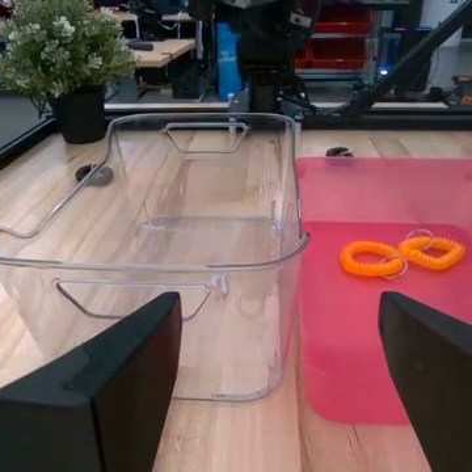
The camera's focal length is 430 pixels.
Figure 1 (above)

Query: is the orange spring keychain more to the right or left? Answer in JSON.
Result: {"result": "right"}
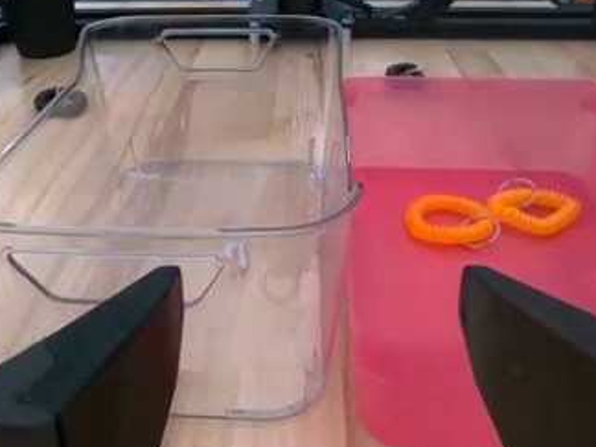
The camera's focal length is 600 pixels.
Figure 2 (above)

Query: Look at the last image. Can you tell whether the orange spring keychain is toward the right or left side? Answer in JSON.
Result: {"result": "right"}
